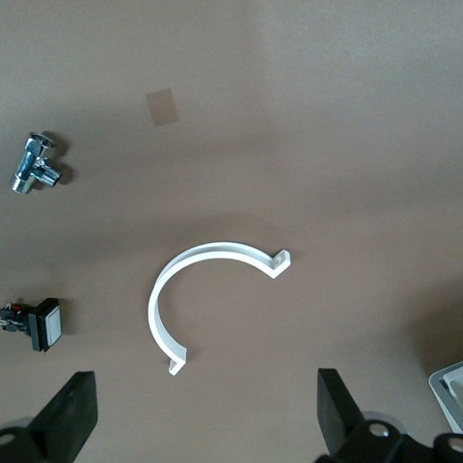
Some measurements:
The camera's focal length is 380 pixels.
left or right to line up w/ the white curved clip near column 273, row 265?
right
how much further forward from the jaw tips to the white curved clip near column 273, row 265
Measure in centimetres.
23
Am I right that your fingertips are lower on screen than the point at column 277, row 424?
no
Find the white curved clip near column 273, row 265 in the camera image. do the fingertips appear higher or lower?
lower
